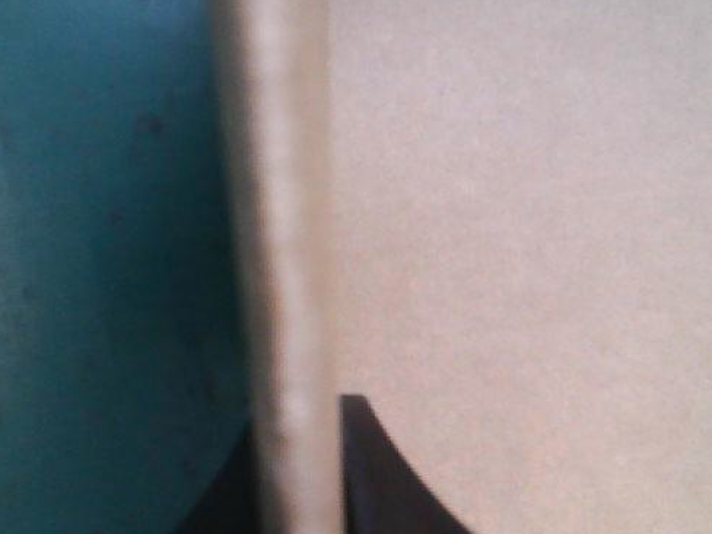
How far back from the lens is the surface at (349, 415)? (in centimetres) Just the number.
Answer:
10.7
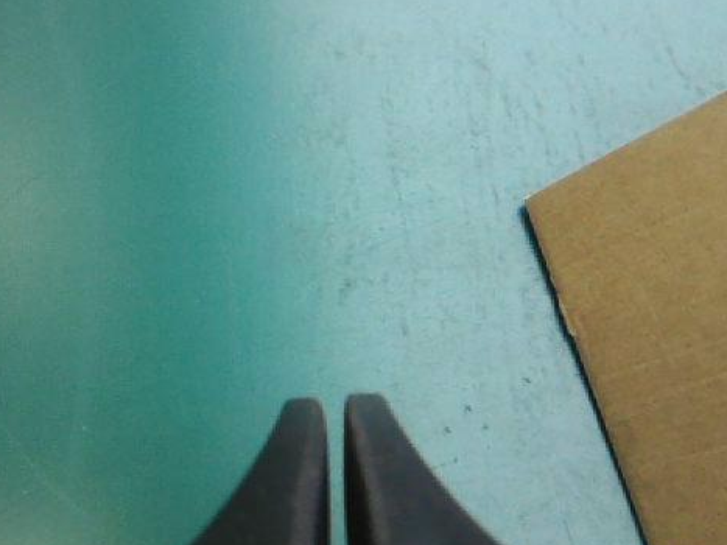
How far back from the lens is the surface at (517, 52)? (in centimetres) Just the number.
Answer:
41.3
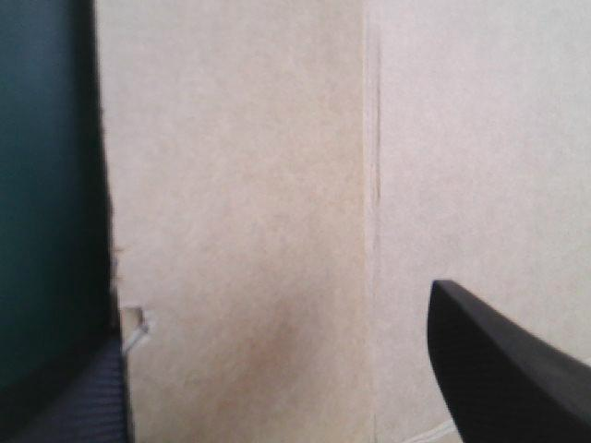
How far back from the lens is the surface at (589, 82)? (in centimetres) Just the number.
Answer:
22.3
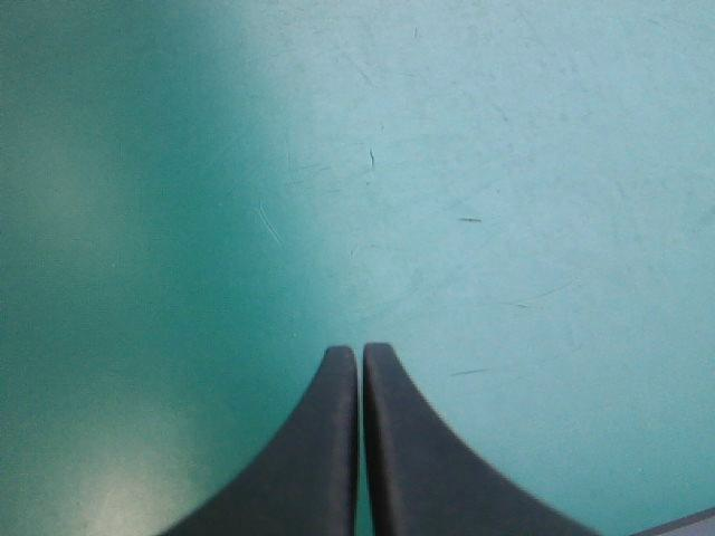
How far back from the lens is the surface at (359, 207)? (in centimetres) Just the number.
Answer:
23.8
